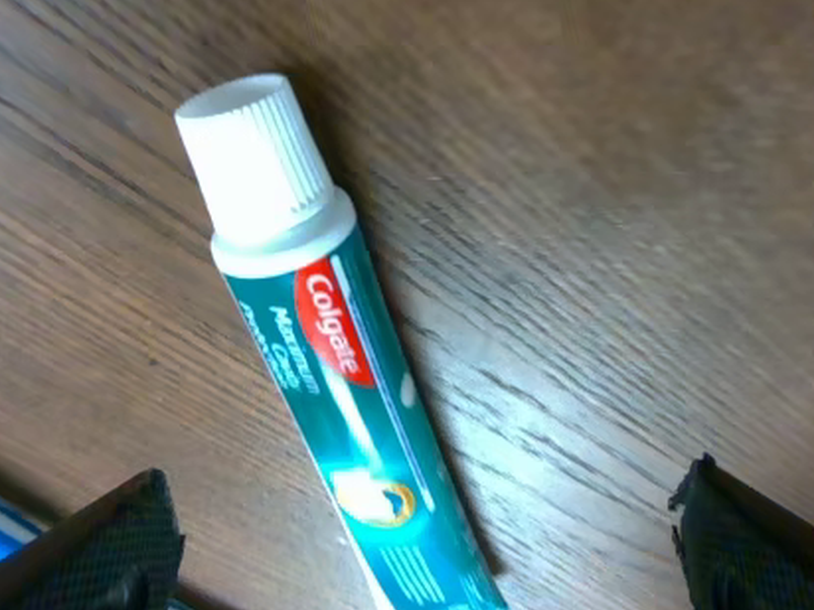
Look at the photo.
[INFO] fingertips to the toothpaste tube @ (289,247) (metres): 0.04
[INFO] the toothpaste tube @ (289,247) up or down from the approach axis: up
